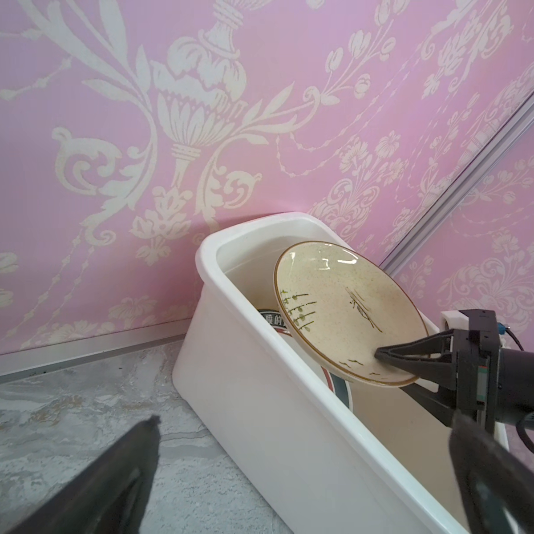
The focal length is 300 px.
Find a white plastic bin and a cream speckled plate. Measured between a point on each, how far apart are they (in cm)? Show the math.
White plastic bin: pixel (251, 393), depth ≈ 27.0 cm
Cream speckled plate: pixel (343, 309), depth ≈ 34.3 cm
Gap across the image ≈ 11.0 cm
Depth gap = 34.3 - 27.0 = 7.3 cm
Straight-line distance = √(gap across the image² + depth gap²) = √(11.0² + 7.3²) = 13.2 cm
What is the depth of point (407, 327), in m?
0.345
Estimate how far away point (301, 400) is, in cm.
23.9
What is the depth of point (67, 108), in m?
0.196
